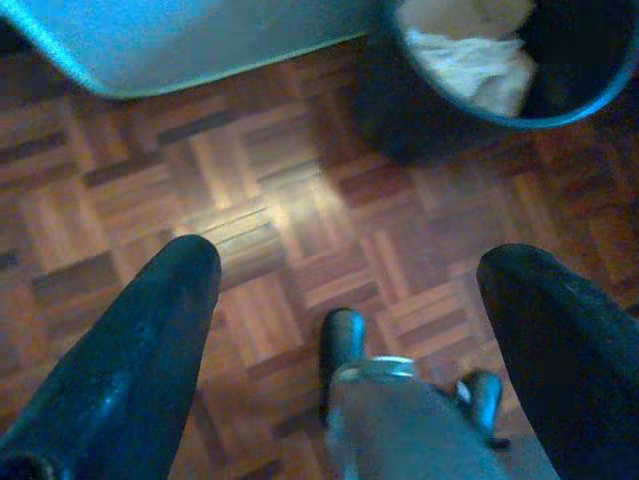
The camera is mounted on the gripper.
the wooden parquet floor at pixel x=281, y=230 z distance from camera: 61cm
camera-to-point at x=125, y=43 distance: 44cm
depth reading for the point at x=392, y=250: 63cm
how much farther the point at x=268, y=205 is than the point at x=146, y=68: 11cm
the point at x=370, y=170 camera depth: 64cm
the point at x=425, y=197 depth value: 65cm
sensor-to-point at x=145, y=110 distance: 59cm
